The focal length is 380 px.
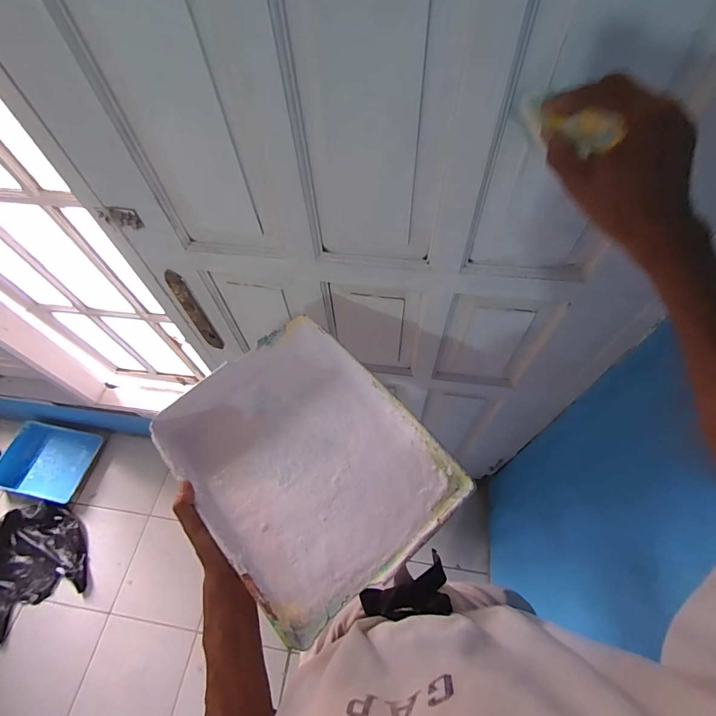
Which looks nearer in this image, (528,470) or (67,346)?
(528,470)

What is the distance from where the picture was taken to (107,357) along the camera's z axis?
138.6 cm

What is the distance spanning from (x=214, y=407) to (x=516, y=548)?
98.1 cm

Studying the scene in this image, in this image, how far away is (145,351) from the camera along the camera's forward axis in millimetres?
1324

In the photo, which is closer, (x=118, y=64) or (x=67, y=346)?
(x=118, y=64)

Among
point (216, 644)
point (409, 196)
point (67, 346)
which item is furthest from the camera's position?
point (67, 346)

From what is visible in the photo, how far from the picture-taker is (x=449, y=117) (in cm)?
39.8

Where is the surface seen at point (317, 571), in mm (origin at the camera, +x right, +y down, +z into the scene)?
(-47, 246, 441)

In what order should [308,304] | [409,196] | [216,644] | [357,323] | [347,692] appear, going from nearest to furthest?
[347,692] → [216,644] → [409,196] → [308,304] → [357,323]

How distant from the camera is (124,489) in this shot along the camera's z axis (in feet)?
5.400

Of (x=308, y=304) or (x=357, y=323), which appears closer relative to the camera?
(x=308, y=304)

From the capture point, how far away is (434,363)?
81.8cm

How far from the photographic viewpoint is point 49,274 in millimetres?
974

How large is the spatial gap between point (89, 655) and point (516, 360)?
164.9cm

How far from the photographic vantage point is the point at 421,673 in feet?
1.025

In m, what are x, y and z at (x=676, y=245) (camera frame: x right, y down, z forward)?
(0.227, -0.080, 0.273)

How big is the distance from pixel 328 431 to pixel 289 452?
62 mm

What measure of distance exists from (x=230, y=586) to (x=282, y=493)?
117 millimetres

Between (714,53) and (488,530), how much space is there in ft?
4.512

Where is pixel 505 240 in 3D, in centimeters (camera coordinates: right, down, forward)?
(20.2, -16.1, 52.4)

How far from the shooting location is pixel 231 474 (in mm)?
533

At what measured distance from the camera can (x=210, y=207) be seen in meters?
0.562

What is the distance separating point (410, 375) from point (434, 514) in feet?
1.422
